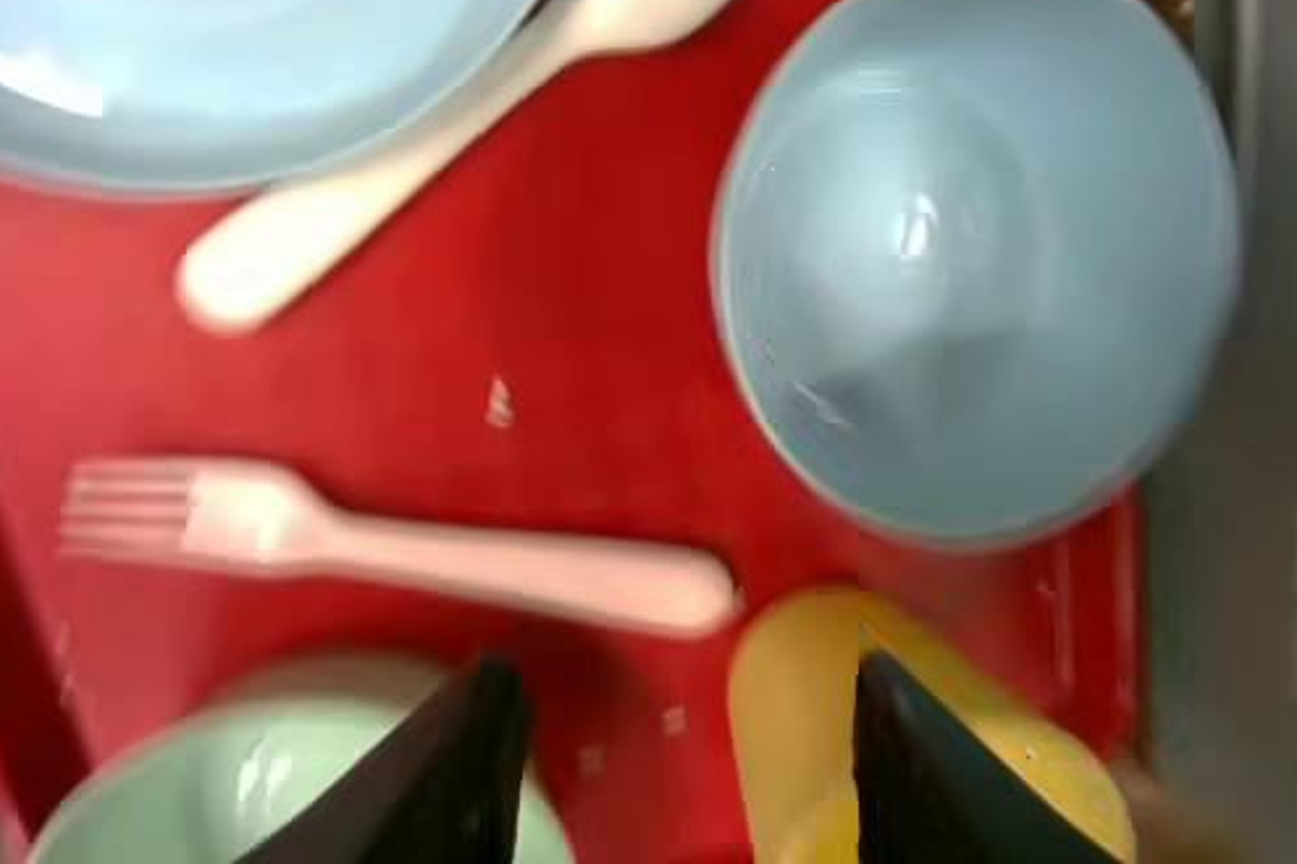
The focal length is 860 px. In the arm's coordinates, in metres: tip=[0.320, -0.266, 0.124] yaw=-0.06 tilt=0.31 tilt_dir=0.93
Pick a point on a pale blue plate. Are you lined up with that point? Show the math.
Pale blue plate: pixel (127, 53)
Spot straight below the gripper: (602, 430)
Offset right in the picture ≈ -0.101 m
Offset up in the picture ≈ 0.086 m
Picture right, in the arm's axes = (cos(yaw), sin(yaw)) = (cos(-0.06), sin(-0.06)) = (0.998, -0.060)
Picture up, in the arm's axes = (-sin(yaw), cos(yaw)) = (0.060, 0.998)
Move = offset right × picture right + offset up × picture up = -0.101 × (0.998, -0.060) + 0.086 × (0.060, 0.998) = (-0.096, 0.092) m
Goal = tip + move = (0.320, -0.266) + (-0.096, 0.092) = (0.224, -0.174) m
Length of the move = √((-0.096)² + 0.092²) = 0.133 m
Lined up (within 0.02 m)? 0.133 ≥ 0.02, so no
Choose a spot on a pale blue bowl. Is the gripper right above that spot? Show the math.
Pale blue bowl: pixel (980, 219)
Spot straight below the gripper: (602, 430)
Offset right in the picture ≈ 0.098 m
Offset up in the picture ≈ 0.054 m
Picture right, in the arm's axes = (cos(yaw), sin(yaw)) = (cos(-0.06), sin(-0.06)) = (0.998, -0.060)
Picture up, in the arm's axes = (-sin(yaw), cos(yaw)) = (0.060, 0.998)
Move = offset right × picture right + offset up × picture up = 0.098 × (0.998, -0.060) + 0.054 × (0.060, 0.998) = (0.101, 0.048) m
Goal = tip + move = (0.320, -0.266) + (0.101, 0.048) = (0.421, -0.218) m
Length of the move = √(0.101² + 0.048²) = 0.112 m
Lined up (within 0.02 m)? 0.112 ≥ 0.02, so no
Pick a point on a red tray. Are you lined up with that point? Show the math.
Red tray: pixel (35, 361)
Spot straight below the gripper: (602, 430)
Offset right in the picture ≈ -0.128 m
Offset up in the picture ≈ 0.019 m
Picture right, in the arm's axes = (cos(yaw), sin(yaw)) = (cos(-0.06), sin(-0.06)) = (0.998, -0.060)
Picture up, in the arm's axes = (-sin(yaw), cos(yaw)) = (0.060, 0.998)
Move = offset right × picture right + offset up × picture up = -0.128 × (0.998, -0.060) + 0.019 × (0.060, 0.998) = (-0.127, 0.027) m
Goal = tip + move = (0.320, -0.266) + (-0.127, 0.027) = (0.193, -0.239) m
Length of the move = √((-0.127)² + 0.027²) = 0.130 m
Lined up (within 0.02 m)? 0.130 ≥ 0.02, so no
